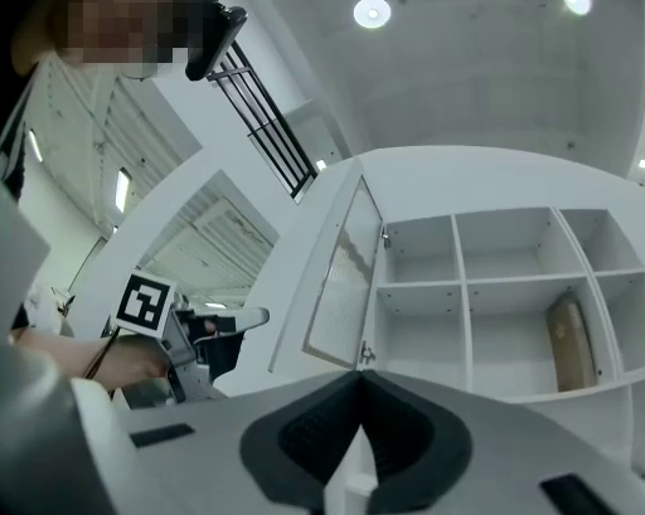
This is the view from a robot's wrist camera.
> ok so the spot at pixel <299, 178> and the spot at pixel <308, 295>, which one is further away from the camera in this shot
The spot at pixel <299, 178>.
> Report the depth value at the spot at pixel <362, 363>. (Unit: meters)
0.45 m.
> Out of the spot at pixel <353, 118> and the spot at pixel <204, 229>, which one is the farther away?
The spot at pixel <353, 118>.
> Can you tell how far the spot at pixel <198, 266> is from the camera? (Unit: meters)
3.61 m.
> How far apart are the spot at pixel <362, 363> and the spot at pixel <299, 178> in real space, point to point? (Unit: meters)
2.44 m.
